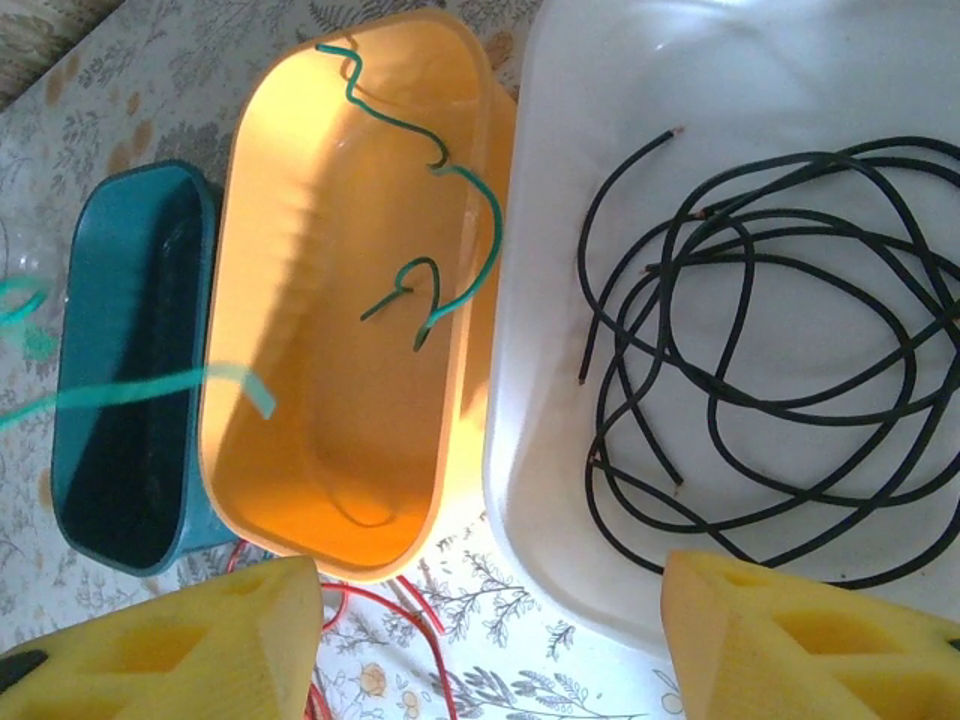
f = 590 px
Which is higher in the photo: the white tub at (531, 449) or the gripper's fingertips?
The white tub at (531, 449)
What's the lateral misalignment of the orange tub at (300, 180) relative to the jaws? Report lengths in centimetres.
left 10.4
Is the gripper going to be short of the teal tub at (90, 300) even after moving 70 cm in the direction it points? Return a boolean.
False
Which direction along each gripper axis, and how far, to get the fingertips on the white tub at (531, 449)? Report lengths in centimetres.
right 1.8; down 5.6; forward 12.1
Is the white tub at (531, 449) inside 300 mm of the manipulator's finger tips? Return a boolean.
True
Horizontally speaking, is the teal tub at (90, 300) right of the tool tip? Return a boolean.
False
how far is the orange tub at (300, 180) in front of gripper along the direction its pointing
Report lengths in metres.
0.277
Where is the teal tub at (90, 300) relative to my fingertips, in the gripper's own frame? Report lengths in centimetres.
left 27.4; down 6.3; forward 31.8
